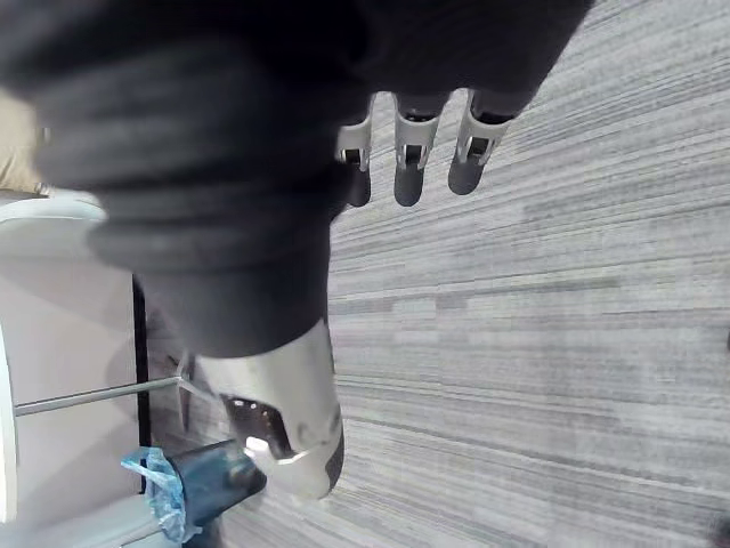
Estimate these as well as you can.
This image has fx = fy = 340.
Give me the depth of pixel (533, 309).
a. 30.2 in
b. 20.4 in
b.
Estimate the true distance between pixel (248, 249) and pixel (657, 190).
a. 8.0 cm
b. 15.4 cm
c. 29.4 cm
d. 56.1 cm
d.
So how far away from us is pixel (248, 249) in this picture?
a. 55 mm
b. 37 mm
a.
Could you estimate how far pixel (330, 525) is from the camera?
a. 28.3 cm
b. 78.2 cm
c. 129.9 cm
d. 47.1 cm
b.
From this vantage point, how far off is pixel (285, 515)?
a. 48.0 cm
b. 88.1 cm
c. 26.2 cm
b.
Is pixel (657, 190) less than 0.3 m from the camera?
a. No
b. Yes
a.
